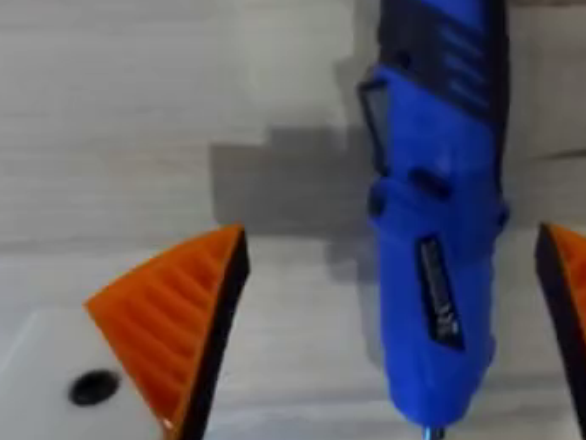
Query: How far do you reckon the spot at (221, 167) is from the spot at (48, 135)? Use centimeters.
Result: 6.9
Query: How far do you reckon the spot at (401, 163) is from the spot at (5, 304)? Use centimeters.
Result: 19.0
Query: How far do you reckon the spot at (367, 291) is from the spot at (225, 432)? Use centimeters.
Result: 10.6
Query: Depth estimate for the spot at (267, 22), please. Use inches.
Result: 9.6
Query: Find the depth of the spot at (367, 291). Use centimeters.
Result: 28.2
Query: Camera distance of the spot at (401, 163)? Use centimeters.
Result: 22.2
